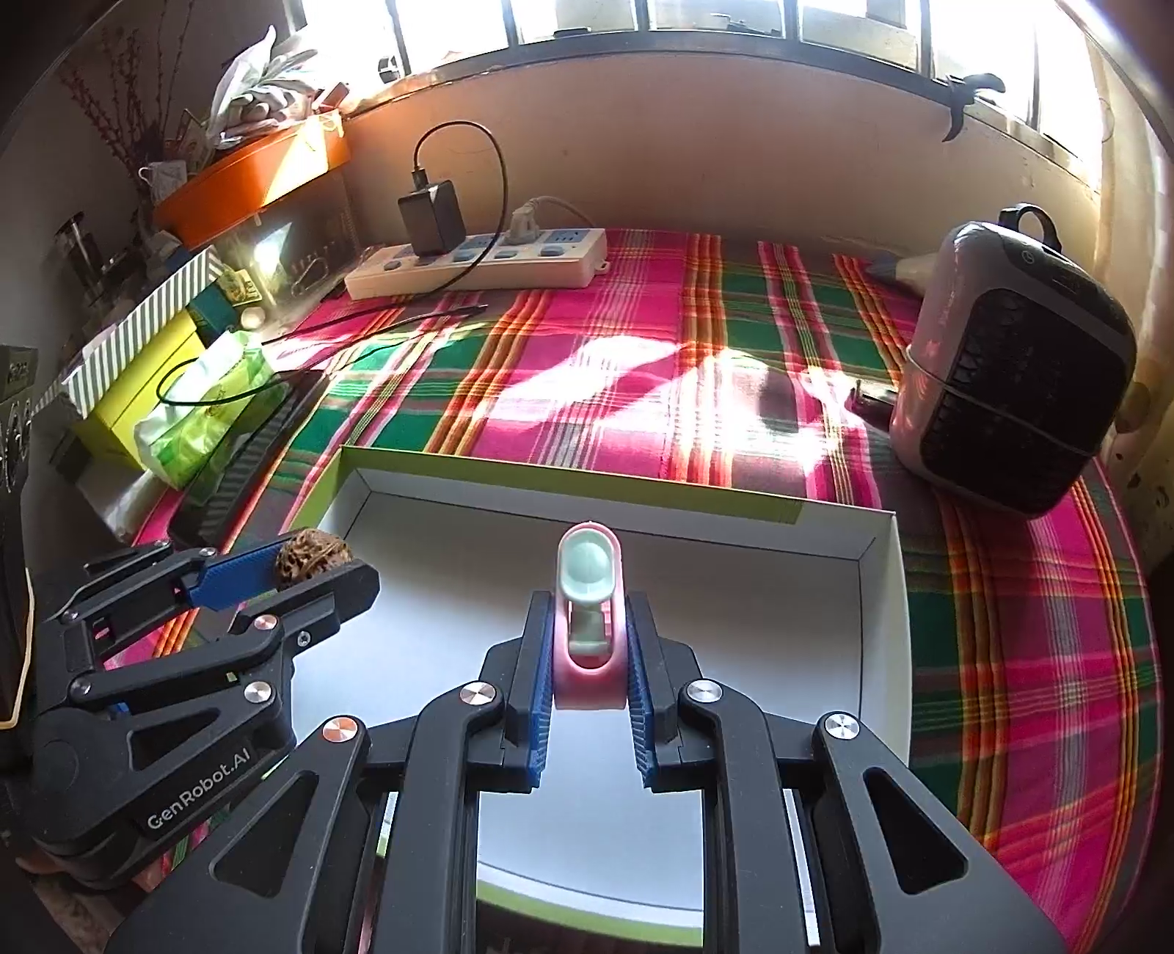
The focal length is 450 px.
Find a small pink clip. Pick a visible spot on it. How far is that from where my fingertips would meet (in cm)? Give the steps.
Where the fingertips would meet: at (587, 617), depth ~ 12.9 cm
Small pink clip: at (588, 577), depth ~ 11.4 cm
Ahead = object depth - fingertip depth = 11.4 - 12.9 = -1.5 cm
Right of the fingertips ~ 0.0 cm
Down from the fingertips ~ -1.5 cm
Distance = sqrt(ahead**2 + right**2 + down**2) = sqrt((-1.5)**2 + 0.0**2 + (-1.5)**2) = 2.1 cm
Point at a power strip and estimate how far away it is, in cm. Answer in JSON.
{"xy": [564, 256], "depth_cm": 31.4}
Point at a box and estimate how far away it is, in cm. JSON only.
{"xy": [784, 594], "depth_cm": 16.1}
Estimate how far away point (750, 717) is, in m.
0.07
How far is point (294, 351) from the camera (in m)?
0.34
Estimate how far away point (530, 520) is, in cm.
19.7
